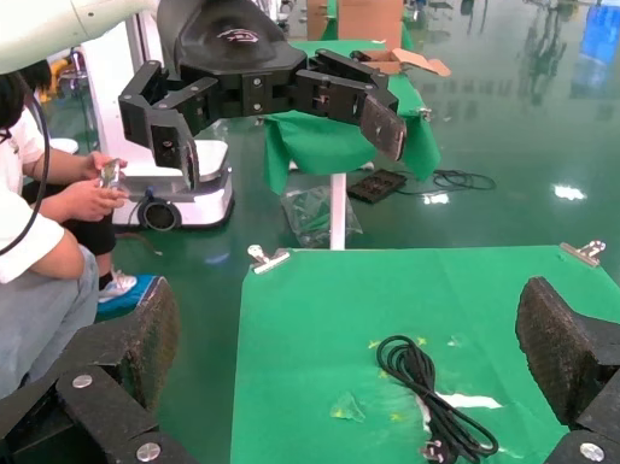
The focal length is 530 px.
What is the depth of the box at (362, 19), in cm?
244.8
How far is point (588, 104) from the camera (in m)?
2.910
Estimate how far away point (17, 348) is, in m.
1.016
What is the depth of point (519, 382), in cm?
66.9
